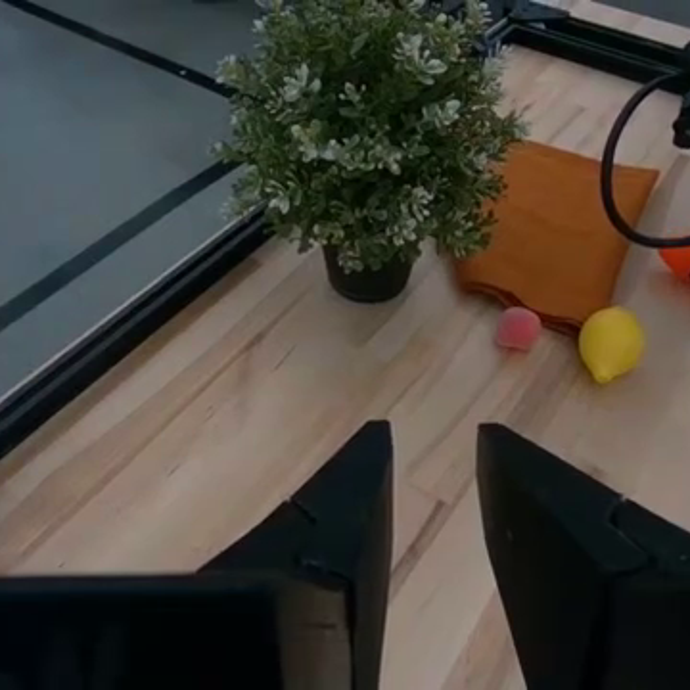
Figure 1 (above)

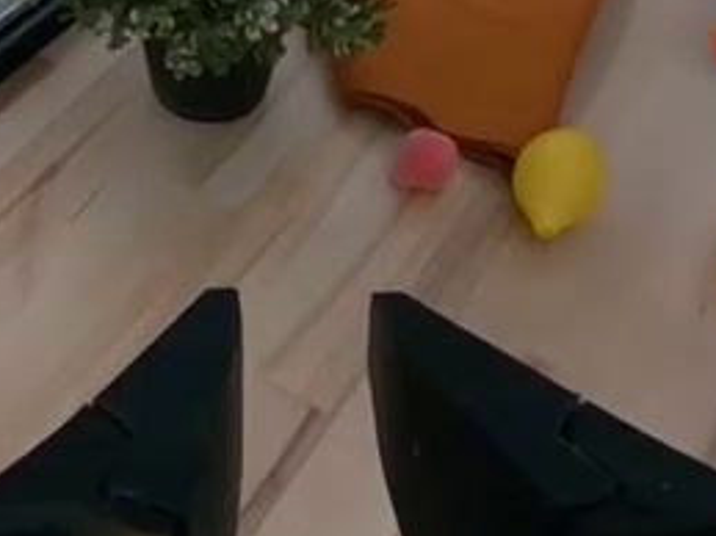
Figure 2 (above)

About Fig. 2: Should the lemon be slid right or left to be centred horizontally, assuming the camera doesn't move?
left
